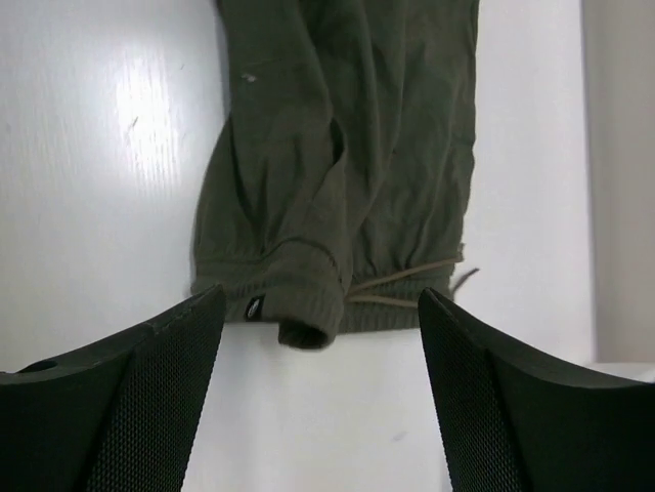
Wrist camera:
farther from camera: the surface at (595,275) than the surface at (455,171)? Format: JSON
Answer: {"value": true}
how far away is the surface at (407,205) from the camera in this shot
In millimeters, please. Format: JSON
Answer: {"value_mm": 400}
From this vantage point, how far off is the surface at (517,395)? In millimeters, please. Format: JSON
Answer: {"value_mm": 70}
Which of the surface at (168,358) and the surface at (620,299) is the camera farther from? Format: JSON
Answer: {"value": "surface at (620,299)"}
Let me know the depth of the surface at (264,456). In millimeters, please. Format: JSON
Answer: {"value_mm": 349}
